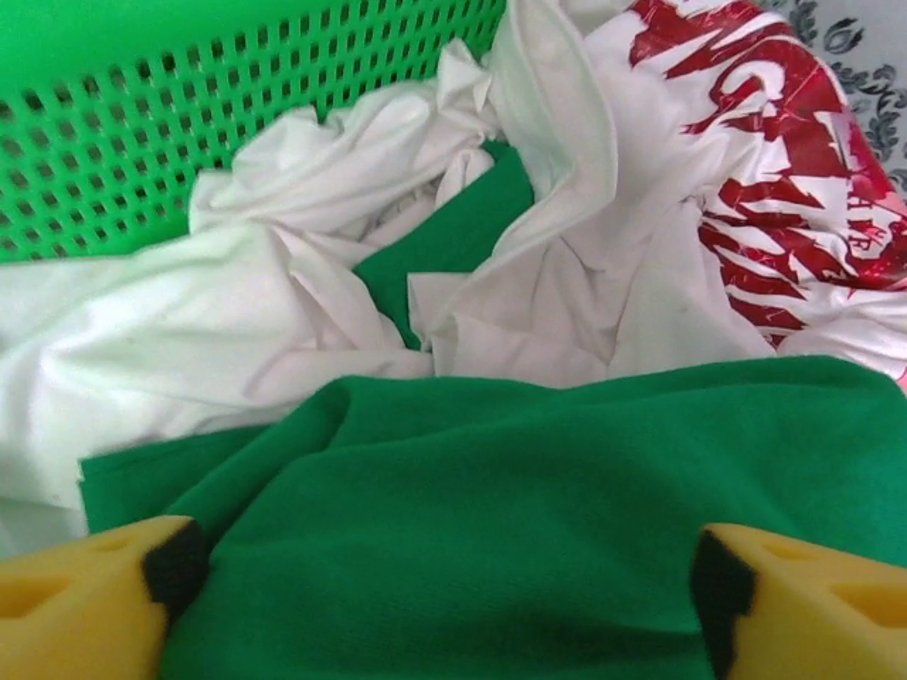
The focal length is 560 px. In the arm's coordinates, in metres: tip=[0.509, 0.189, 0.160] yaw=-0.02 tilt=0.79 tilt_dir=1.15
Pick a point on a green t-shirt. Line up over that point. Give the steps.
Green t-shirt: at (540, 510)
Going straight down, the gripper lands at: (448, 548)
Offset right in the image: about 0.017 m
Offset up in the image: about 0.005 m
Image right, in the arm's axes = (cos(yaw), sin(yaw)) = (cos(-0.02), sin(-0.02)) = (1.000, -0.020)
Image up, in the arm's axes = (-sin(yaw), cos(yaw)) = (0.020, 1.000)
Move = offset right * image right + offset up * image up = 0.017 * (1.000, -0.020) + 0.005 * (0.020, 1.000) = (0.017, 0.005) m
Goal = tip + move = (0.509, 0.189) + (0.017, 0.005) = (0.526, 0.194) m
Distance to move = sqrt(0.017^2 + 0.005^2) = 0.018 m
Lined up already (within 0.02 m)? 0.018 < 0.02, so yes
